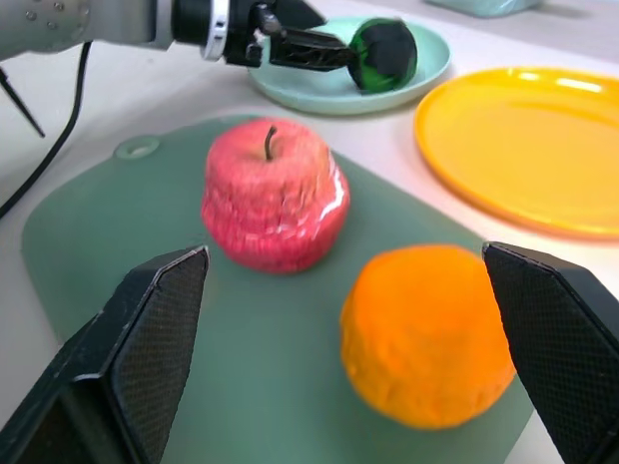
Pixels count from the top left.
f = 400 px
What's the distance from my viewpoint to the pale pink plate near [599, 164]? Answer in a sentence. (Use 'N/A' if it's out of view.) N/A
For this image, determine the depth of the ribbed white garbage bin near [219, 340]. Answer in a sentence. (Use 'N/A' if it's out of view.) N/A
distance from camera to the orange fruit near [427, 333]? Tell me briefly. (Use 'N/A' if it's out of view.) 0.126m, roughly.
